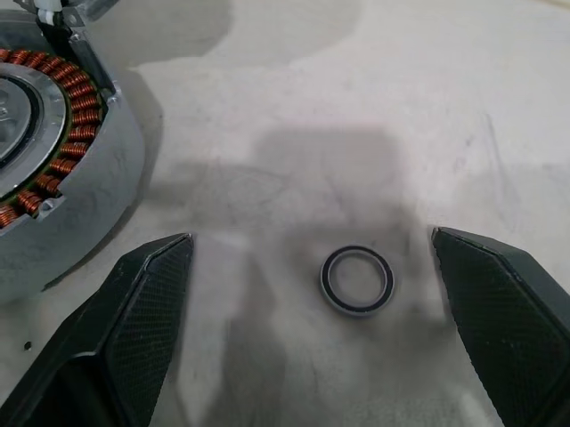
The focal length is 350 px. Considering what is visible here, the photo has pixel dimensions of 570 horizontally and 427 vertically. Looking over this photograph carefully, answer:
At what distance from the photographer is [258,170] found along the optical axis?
12.3 centimetres

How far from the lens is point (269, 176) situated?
0.121 metres

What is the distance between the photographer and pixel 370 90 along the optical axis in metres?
0.143

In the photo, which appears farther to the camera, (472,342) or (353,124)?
(353,124)

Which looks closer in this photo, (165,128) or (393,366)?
(393,366)

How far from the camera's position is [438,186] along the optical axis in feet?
0.395

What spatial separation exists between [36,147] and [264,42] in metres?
0.103

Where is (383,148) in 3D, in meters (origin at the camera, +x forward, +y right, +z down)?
(0.127, 0.037, -0.023)

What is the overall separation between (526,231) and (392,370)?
6.6 cm

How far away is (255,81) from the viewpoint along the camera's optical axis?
0.469 ft

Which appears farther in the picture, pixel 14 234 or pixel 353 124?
pixel 353 124

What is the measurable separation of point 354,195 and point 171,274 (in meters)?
0.065

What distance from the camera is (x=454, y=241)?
88 millimetres

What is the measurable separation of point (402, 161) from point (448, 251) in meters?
0.046

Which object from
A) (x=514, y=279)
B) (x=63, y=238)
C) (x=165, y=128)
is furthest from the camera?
(x=165, y=128)

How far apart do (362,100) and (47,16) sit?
11.0cm

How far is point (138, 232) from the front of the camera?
11.1cm

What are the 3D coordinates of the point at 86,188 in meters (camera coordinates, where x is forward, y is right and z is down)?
(0.093, -0.052, -0.007)

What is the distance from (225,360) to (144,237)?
0.046 meters

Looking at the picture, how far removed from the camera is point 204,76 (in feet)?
0.471

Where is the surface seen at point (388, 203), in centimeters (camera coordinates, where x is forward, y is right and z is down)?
(11.6, 3.6, -0.3)

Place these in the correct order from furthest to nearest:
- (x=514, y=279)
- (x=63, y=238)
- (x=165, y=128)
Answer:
(x=165, y=128) → (x=63, y=238) → (x=514, y=279)

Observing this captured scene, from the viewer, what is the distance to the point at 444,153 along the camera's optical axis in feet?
0.420
